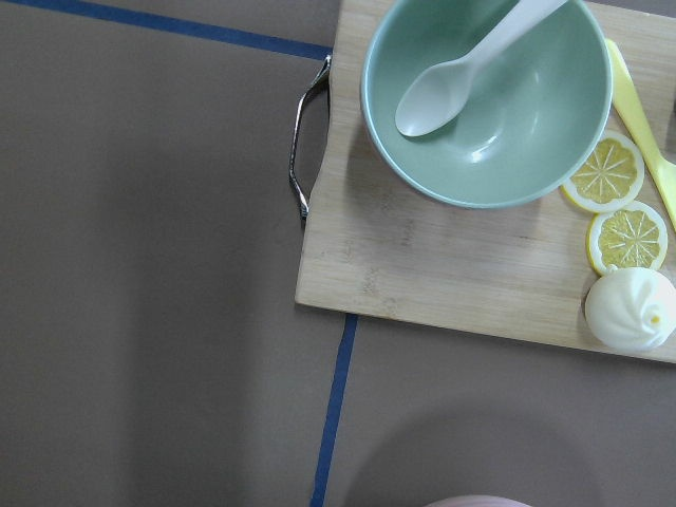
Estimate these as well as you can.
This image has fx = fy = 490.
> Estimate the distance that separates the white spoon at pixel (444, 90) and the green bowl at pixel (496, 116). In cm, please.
4.3
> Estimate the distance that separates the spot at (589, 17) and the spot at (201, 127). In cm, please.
25.3
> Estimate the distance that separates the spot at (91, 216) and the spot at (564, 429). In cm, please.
38.2
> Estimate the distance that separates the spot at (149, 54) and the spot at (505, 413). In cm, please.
36.7
